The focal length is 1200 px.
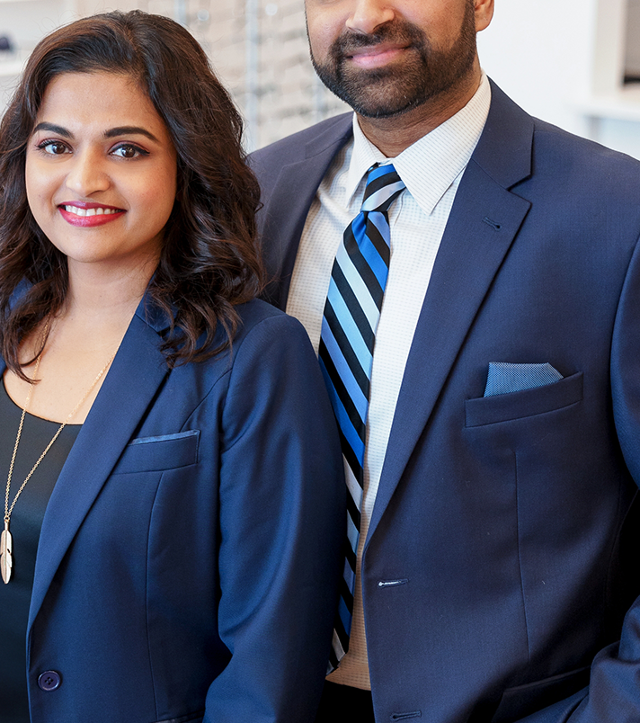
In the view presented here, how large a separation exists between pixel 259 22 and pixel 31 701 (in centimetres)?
356

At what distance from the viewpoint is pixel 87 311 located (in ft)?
5.21

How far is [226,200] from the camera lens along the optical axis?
1.52 meters

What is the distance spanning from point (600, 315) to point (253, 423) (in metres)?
0.43

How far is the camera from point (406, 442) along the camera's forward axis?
55.9 inches

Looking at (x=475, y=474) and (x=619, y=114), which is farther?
(x=619, y=114)

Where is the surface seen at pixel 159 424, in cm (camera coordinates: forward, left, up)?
(144, 19, -8)

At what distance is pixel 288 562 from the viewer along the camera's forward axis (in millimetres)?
1394

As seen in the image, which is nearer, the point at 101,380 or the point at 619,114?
the point at 101,380

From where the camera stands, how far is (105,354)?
1.54m

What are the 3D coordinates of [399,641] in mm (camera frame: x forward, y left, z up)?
(1473, -96, -338)

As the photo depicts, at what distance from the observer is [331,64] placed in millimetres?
1505

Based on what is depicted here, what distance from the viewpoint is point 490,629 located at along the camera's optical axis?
147 cm

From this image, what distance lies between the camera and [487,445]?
56.3 inches

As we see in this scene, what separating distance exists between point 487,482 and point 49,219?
62 centimetres

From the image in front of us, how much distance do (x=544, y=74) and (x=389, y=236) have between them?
3268 mm

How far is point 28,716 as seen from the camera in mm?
1519

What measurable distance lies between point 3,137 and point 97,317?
0.87 ft

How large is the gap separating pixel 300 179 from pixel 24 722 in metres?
0.81

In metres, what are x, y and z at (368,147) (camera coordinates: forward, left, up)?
(1.59, -0.07, 0.28)
